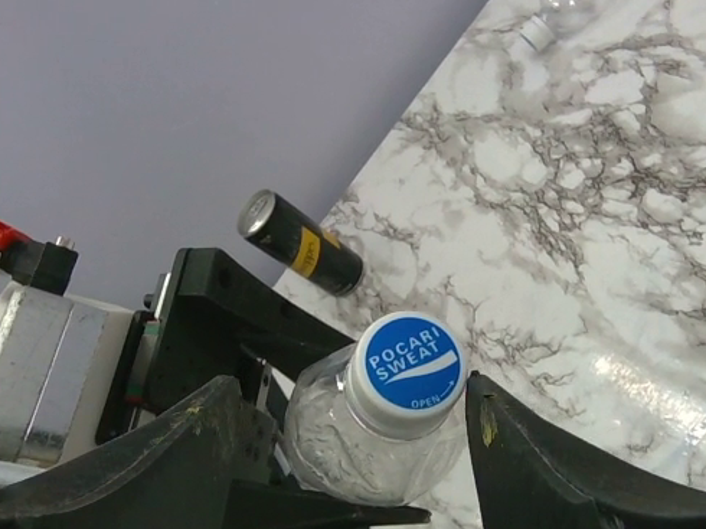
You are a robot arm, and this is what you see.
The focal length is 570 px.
Please check if the fingers are aligned to the white cap at (407, 368) within 3 centimetres.
Answer: Yes.
how far is the black can off the gripper centerline, left or right? Round it. Reply in plain English.
Answer: About 9 centimetres left.
how far ahead of the gripper tips is the black can along its axis
Round it. Reply in plain English.
Answer: 34 centimetres or so.
